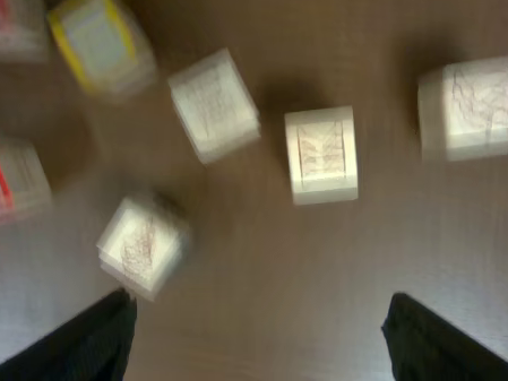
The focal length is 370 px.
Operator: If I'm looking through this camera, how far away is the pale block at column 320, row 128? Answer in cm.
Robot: Around 16.2 cm
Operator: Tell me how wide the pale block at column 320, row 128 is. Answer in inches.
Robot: Around 1.2 in
